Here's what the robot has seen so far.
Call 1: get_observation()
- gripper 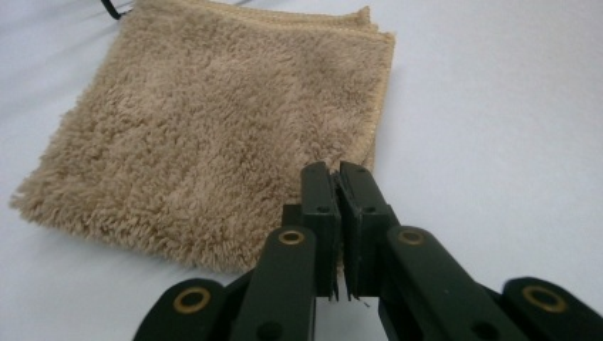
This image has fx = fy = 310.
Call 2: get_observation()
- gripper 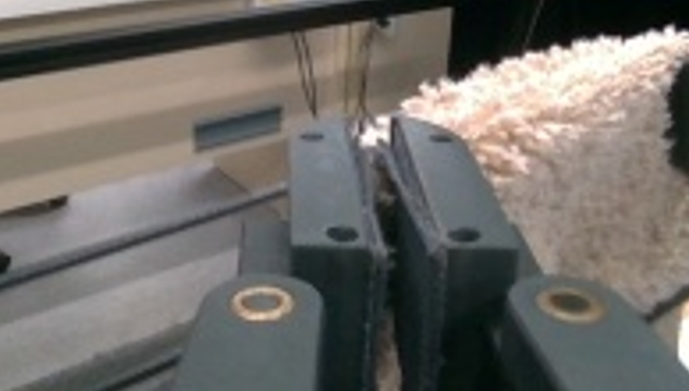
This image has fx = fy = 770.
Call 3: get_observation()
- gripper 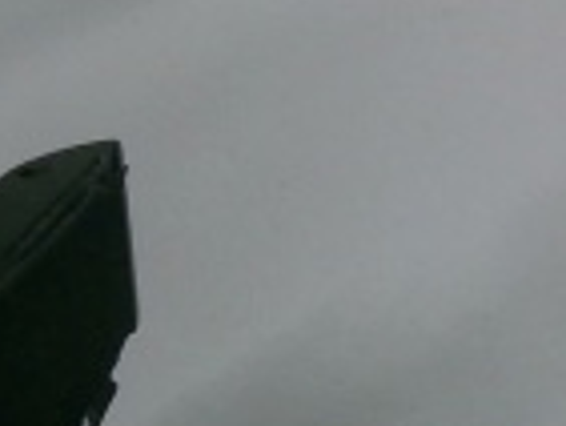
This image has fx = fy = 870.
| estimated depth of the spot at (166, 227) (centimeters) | 15.1 |
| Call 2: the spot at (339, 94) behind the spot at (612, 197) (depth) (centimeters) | 151.2 |
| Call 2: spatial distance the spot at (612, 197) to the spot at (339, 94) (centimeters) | 152.9 |
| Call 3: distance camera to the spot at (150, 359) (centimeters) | 13.8 |
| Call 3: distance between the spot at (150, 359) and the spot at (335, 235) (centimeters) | 3.6 |
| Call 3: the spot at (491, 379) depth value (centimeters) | 13.4 |
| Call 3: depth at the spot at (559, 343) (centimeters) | 13.6 |
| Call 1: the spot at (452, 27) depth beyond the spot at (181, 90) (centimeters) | 5.4 |
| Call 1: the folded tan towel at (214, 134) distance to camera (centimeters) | 12.2 |
